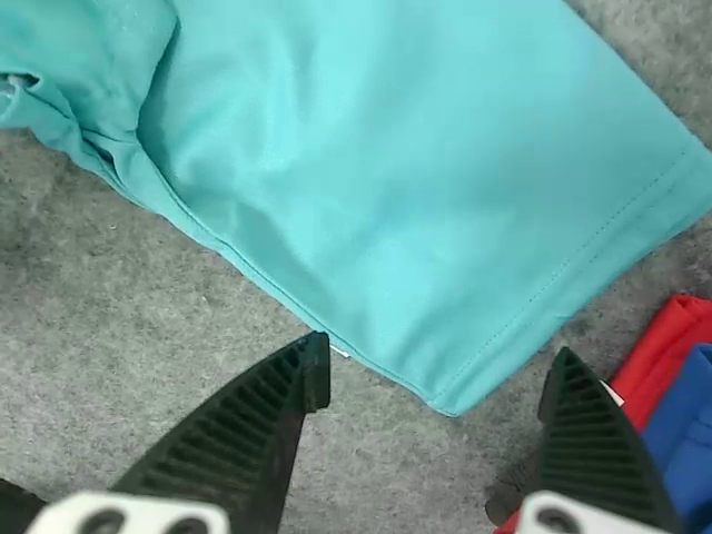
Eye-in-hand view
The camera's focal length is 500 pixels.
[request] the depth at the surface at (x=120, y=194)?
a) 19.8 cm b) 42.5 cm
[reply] a
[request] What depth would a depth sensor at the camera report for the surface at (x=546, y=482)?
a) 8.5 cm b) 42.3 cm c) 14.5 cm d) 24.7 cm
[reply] a
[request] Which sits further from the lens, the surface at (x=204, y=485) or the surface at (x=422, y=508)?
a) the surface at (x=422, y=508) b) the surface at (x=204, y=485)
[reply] a
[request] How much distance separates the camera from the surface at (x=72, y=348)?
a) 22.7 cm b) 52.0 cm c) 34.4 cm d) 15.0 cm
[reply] a
